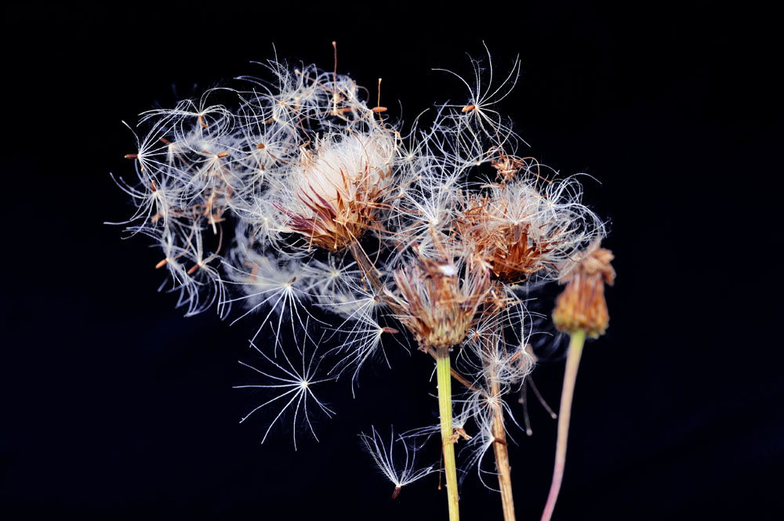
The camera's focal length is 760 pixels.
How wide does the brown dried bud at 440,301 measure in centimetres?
approx. 1.4 cm
